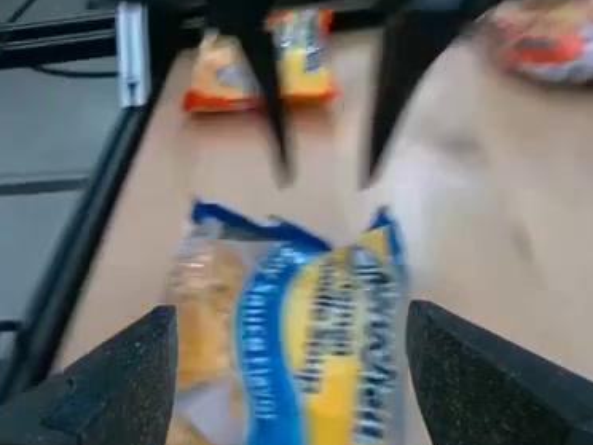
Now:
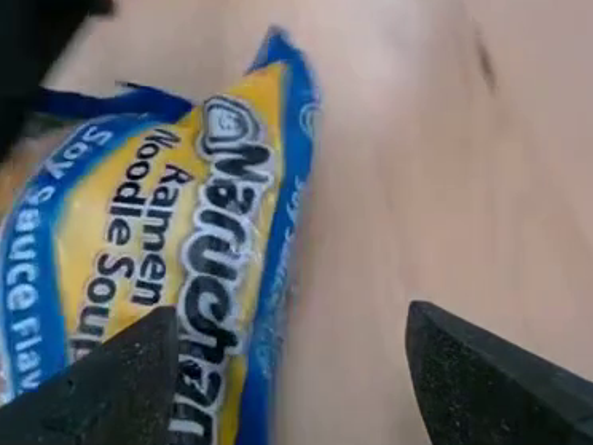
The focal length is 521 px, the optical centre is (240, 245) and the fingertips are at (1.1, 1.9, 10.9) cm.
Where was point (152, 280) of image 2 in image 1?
[344, 342]
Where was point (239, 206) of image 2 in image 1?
[386, 306]
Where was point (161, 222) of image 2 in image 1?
[347, 311]
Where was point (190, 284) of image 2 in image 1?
[367, 346]
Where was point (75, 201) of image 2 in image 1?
[292, 295]
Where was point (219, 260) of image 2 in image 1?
[381, 334]
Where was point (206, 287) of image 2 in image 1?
[375, 348]
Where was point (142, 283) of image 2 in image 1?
[339, 344]
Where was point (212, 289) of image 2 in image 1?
[379, 349]
